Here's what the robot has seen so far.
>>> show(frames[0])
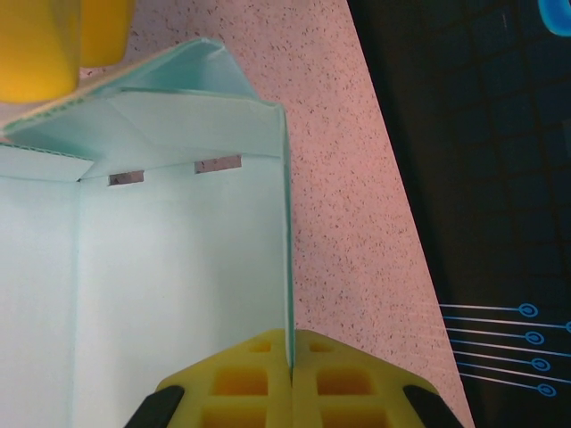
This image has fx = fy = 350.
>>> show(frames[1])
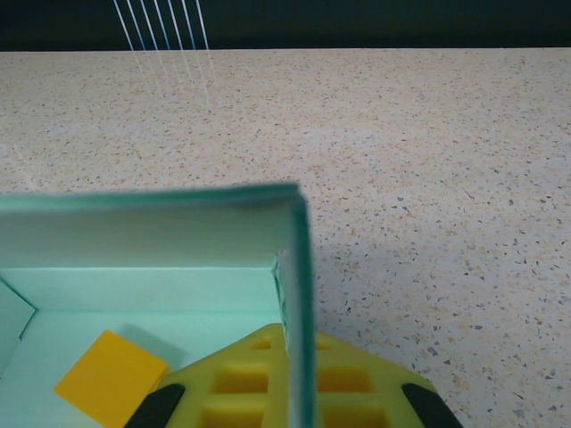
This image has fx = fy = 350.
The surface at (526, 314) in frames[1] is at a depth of 179 mm.
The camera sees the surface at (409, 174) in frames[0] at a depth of 396 mm.
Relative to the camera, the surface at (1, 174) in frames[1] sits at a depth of 295 mm.
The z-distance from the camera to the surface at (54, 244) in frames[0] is 142 mm.
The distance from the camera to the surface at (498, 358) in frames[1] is 165 mm.
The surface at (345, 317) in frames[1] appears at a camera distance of 185 mm.
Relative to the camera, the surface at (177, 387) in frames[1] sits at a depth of 63 mm.
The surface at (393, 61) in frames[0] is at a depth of 356 mm.
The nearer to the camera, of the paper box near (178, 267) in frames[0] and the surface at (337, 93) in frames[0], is the paper box near (178, 267) in frames[0].
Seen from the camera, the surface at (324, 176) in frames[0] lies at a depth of 287 mm.
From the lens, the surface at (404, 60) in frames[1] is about 384 mm away.
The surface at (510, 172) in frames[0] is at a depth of 335 mm.
